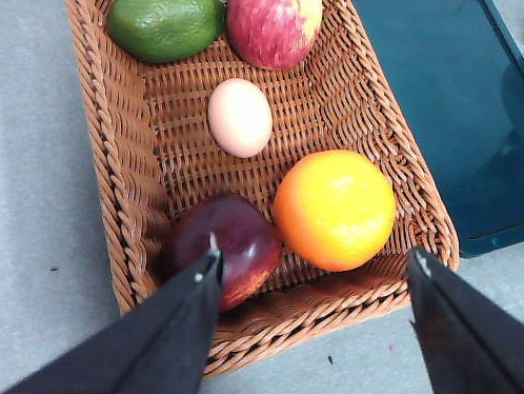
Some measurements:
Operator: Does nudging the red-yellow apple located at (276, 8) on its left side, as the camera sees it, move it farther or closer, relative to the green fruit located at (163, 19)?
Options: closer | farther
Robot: farther
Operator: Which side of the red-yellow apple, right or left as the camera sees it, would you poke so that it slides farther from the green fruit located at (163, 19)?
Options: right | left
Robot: left
